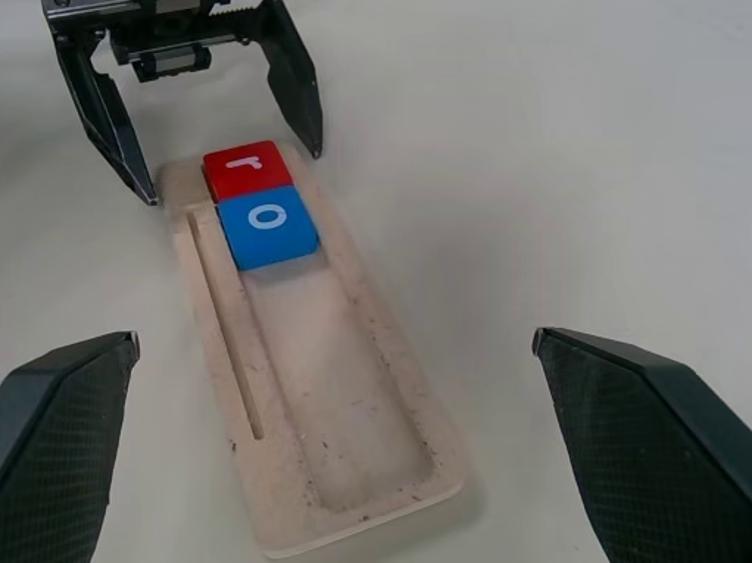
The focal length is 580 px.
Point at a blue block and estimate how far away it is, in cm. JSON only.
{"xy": [268, 227], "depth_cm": 22.2}
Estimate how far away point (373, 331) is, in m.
0.196
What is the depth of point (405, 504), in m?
0.158
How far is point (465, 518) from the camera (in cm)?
15.7
